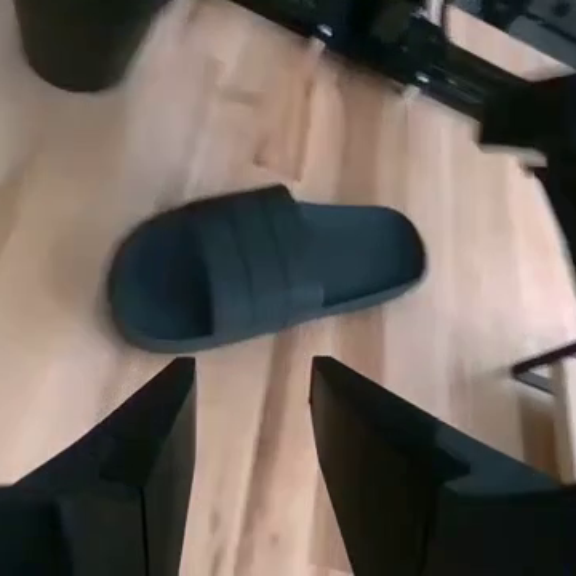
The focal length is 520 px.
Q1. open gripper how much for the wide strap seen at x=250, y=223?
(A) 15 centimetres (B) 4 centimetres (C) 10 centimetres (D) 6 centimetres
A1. D

